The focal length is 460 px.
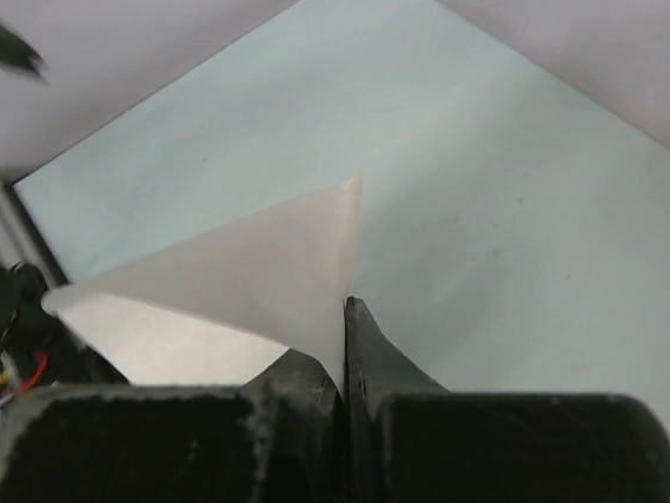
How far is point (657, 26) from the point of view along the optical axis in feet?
1.659

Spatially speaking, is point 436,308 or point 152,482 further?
point 436,308

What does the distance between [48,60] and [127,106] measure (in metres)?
0.137

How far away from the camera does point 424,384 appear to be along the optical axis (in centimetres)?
7.8

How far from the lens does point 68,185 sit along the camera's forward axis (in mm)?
683

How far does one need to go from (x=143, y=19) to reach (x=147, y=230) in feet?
1.089

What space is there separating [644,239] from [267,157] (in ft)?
1.635

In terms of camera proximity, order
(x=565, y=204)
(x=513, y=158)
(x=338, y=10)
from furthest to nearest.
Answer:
1. (x=338, y=10)
2. (x=513, y=158)
3. (x=565, y=204)

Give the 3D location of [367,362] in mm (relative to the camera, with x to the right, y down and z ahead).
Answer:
(7, 22, 92)

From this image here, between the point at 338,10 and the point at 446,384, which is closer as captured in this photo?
the point at 446,384

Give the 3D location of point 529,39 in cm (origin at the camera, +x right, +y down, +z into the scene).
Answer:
(28.3, -30.9, 65.8)

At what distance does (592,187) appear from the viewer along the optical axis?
0.574 m

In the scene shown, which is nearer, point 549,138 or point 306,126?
point 549,138

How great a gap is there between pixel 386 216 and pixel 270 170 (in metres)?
0.180

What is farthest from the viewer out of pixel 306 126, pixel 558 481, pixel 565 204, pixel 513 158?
pixel 306 126

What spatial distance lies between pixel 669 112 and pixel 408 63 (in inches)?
14.11

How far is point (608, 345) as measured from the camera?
1.620 ft

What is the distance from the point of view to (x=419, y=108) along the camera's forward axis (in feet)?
2.176

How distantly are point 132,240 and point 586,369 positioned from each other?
0.582 meters

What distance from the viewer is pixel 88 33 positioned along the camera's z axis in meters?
0.666

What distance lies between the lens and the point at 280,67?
0.735 m

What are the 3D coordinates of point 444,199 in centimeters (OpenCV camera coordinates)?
(14.2, -6.7, 59.5)

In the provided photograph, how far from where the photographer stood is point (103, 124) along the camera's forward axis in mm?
771
